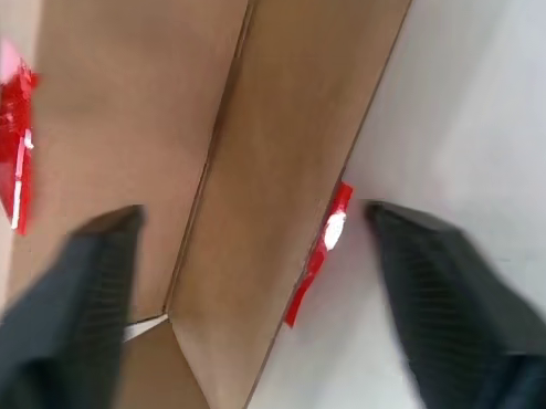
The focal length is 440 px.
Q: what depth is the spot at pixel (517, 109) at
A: 92 mm.
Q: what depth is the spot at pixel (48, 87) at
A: 97 mm.
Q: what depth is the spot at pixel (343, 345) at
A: 116 mm.
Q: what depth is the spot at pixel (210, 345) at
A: 144 mm.
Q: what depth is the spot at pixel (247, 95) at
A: 127 mm.
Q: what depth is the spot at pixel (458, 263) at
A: 72 mm.
